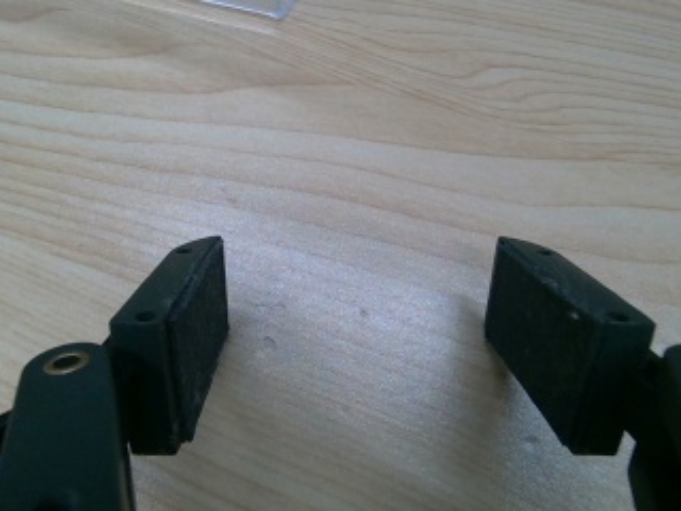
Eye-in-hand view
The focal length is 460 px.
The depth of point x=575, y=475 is 9.8 cm.
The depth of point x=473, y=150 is 13.8 cm.
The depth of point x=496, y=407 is 10.4 cm.
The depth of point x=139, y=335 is 6.3 cm.
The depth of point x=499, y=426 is 10.2 cm.
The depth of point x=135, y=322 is 6.3 cm.
